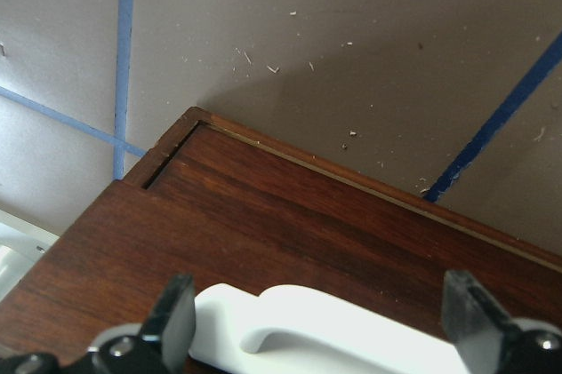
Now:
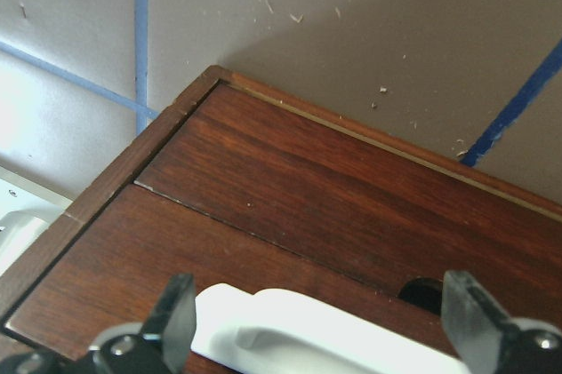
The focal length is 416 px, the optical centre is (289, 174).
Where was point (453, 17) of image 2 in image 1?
[415, 74]
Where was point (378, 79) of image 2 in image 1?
[348, 124]
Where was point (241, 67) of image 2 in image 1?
[220, 109]
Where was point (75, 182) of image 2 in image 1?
[46, 211]
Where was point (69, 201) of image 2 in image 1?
[40, 229]
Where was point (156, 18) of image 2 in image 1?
[138, 62]
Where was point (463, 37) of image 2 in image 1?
[424, 91]
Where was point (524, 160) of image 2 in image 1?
[478, 197]
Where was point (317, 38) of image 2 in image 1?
[292, 87]
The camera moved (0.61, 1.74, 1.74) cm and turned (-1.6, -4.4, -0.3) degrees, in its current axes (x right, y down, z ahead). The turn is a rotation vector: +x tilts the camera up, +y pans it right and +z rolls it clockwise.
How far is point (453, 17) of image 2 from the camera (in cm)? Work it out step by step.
In image 1: (415, 74)
Lens distortion: small
Corrected for the turn = (415, 74) rotated by (1.6, 4.4, 0.3) degrees = (452, 60)
Parallax in y = 60 - 17 = 43 px
Pixels from centre = 60 - 174 = -114 px
Depth = (focal length * move down - pixels from centre * move ahead) / parallax = (416 * 1.74 - (-114) * 1.74) / 43 = (723.84 - (-198.36)) / 43 = 922.2 / 43 = 21.4 cm
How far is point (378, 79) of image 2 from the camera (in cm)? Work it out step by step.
In image 1: (348, 124)
Lens distortion: small
Corrected for the turn = (348, 124) rotated by (1.6, 4.4, 0.3) degrees = (382, 112)
Parallax in y = 112 - 79 = 33 px
Pixels from centre = 112 - 174 = -62 px
Depth = (focal length * move down - pixels from centre * move ahead) / parallax = (416 * 1.74 - (-62) * 1.74) / 33 = (723.84 - (-107.88)) / 33 = 831.72 / 33 = 25.2 cm
